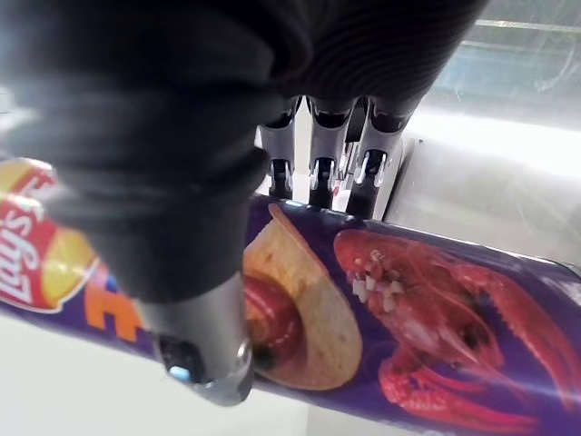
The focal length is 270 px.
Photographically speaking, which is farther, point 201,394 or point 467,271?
point 467,271

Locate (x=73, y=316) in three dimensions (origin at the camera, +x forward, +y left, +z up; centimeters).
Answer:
(9.6, 7.3, -3.0)

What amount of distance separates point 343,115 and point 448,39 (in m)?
0.052

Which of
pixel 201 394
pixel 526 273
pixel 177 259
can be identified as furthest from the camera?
pixel 526 273

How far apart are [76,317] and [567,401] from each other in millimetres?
160

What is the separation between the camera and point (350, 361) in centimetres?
9.0

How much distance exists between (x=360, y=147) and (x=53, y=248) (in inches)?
4.82

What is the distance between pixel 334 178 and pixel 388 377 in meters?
0.091

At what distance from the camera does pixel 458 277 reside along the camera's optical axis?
96 millimetres

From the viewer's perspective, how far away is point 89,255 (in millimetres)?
93

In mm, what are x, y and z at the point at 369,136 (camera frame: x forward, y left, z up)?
(109, -34, 37)

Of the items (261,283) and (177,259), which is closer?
(177,259)

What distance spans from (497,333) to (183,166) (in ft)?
0.341

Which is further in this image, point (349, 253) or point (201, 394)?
point (349, 253)

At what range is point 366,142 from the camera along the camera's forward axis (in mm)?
113

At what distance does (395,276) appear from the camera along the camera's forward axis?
0.315 ft

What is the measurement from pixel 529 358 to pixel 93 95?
0.128 metres

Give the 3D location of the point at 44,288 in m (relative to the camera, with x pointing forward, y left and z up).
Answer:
(0.095, 0.083, -0.021)

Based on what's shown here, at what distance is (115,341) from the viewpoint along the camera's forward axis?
0.097m

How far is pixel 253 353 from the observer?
8.9cm

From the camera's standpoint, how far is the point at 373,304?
9.3cm

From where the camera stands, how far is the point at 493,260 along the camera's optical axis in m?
0.101

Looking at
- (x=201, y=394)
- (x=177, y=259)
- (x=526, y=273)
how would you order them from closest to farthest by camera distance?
(x=177, y=259), (x=201, y=394), (x=526, y=273)
